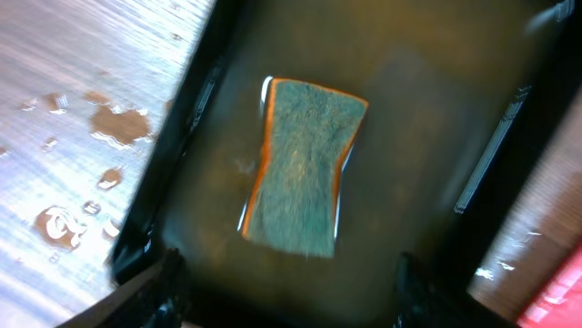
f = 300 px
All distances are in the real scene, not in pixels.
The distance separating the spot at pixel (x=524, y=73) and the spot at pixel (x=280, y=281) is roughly eight inches.
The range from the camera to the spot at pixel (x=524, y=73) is seven inches.
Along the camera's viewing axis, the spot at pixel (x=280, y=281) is eight inches out.
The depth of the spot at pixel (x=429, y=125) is seven inches.
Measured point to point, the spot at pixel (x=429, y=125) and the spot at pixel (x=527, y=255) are five inches apart.
